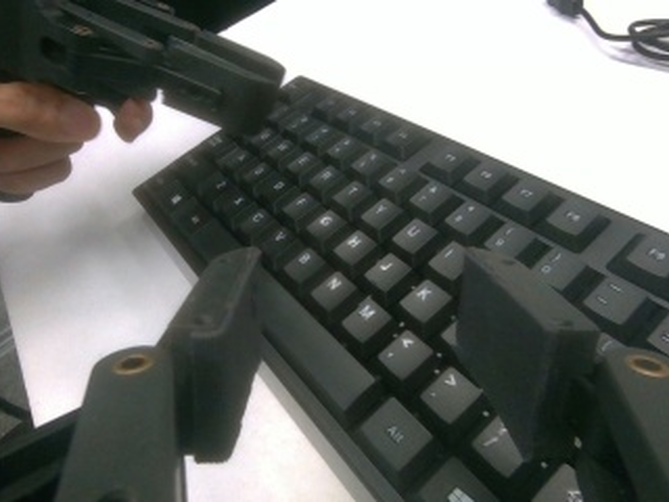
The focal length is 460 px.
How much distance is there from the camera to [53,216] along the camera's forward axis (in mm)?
284

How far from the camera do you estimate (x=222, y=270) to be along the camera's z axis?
88 mm

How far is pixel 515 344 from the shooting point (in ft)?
0.254

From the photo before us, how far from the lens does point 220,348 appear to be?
68 mm

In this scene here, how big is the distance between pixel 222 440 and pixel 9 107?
0.584 feet

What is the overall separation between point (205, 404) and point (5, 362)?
1280mm

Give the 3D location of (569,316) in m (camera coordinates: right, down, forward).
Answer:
(0.036, 0.010, 0.071)

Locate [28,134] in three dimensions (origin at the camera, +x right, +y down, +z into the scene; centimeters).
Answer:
(-13.2, -5.0, 19.0)

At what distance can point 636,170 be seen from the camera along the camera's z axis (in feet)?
0.659

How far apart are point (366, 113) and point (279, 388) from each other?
0.476 feet

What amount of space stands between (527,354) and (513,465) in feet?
0.208

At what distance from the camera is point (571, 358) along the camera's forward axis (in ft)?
0.226

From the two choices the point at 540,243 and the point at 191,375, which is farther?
the point at 540,243

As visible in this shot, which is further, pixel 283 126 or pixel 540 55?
pixel 540 55

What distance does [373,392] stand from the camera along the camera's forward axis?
0.144 metres

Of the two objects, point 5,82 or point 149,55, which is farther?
point 5,82

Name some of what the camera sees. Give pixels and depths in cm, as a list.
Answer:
- keyboard (316, 367): 15.4 cm

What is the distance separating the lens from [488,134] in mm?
240
